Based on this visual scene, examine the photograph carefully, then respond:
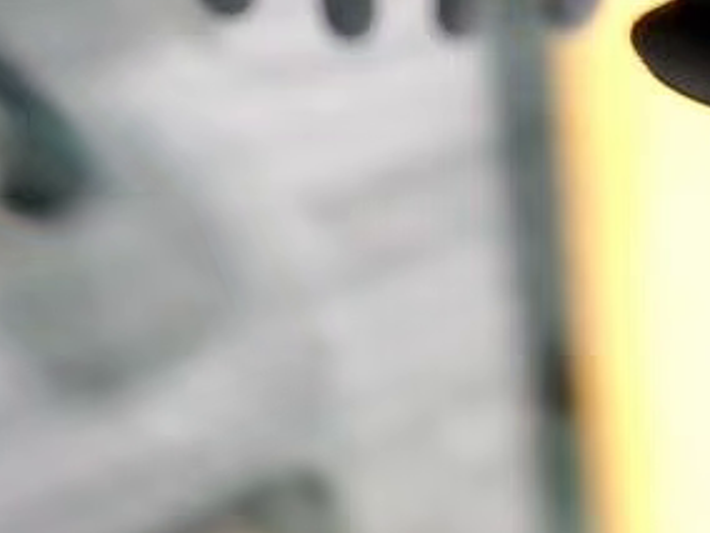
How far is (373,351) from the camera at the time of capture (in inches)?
25.01

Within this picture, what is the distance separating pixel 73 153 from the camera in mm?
493

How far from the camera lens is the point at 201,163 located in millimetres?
530

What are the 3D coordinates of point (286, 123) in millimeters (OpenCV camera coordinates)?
(-50, -105, 547)

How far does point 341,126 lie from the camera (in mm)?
566

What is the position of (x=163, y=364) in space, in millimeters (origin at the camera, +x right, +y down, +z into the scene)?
(-137, 69, 560)

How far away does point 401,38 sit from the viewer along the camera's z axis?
565mm

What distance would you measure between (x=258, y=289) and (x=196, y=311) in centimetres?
4.9

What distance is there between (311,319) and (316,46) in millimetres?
211

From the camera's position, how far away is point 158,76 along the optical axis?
500 millimetres

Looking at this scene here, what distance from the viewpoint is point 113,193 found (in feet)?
1.676

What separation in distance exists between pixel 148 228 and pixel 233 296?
82mm

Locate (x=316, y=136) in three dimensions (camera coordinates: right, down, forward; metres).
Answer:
(-0.028, -0.098, 0.559)

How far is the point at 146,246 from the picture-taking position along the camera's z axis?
1.740ft

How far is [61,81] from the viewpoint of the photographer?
1.563ft
